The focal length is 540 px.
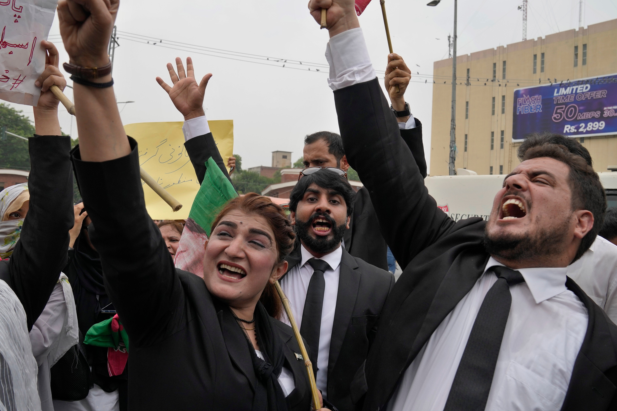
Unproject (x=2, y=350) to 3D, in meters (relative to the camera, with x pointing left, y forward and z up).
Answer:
(1.15, 1.99, -0.54)

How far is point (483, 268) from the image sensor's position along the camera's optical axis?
74.5 inches

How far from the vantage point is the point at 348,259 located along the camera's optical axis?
2930mm

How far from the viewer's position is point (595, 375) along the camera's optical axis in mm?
1548

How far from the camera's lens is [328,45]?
6.26 ft

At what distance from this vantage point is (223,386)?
1.56 metres

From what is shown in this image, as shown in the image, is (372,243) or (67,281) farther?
(372,243)

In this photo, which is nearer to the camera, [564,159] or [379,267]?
[564,159]

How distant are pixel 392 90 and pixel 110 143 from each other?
1.50 metres

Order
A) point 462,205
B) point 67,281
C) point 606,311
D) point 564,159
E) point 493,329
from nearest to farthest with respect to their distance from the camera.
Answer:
point 493,329 → point 564,159 → point 67,281 → point 606,311 → point 462,205

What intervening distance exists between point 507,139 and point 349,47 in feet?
153

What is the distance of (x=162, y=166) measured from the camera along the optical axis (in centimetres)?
352

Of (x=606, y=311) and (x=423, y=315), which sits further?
(x=606, y=311)

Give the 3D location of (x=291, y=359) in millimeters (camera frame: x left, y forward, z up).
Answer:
(61, 1924, -555)

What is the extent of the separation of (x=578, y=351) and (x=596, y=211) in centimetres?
59

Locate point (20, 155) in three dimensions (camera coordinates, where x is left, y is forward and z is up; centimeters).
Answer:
(2697, 5026, 464)

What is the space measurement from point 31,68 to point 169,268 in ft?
3.86

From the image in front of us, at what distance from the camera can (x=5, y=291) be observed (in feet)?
6.91

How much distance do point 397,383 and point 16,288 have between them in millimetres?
1625

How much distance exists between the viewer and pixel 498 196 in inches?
78.9

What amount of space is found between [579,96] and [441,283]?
1575 inches

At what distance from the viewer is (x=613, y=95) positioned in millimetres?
35421

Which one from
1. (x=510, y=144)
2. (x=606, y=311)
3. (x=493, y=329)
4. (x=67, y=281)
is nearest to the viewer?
(x=493, y=329)
